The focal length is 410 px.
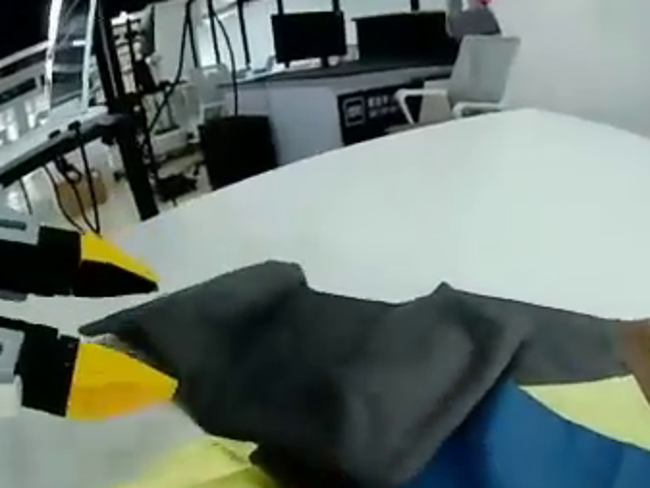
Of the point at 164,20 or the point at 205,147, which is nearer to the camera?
the point at 205,147

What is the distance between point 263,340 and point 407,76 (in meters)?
2.18

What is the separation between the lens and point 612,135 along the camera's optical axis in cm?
60.9

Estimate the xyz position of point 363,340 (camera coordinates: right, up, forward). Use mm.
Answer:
(18, -46, 189)

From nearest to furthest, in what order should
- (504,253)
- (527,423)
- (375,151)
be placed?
(527,423) < (504,253) < (375,151)

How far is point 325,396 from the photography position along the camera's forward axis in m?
0.16

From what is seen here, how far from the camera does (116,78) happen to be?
0.53 meters

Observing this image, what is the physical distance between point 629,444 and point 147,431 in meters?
0.21

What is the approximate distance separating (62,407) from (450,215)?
0.30 meters

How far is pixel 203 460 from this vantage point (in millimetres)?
137

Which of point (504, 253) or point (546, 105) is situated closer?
point (504, 253)

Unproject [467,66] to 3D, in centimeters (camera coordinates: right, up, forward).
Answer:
(70.2, 93.6, 185.9)

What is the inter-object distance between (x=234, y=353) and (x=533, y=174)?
375mm

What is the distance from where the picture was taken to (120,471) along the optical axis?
0.465 ft

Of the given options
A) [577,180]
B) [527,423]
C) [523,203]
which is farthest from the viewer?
[577,180]

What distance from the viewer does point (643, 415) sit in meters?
0.12

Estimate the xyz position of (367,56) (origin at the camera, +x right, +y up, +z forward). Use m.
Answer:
(0.339, 1.633, 3.246)

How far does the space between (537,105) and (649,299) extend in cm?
239.4

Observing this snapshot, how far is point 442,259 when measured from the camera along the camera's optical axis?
26.5cm

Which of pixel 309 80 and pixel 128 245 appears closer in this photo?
pixel 128 245

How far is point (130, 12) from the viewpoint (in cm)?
469.2

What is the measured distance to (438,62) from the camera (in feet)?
7.43

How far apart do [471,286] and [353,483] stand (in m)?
0.15
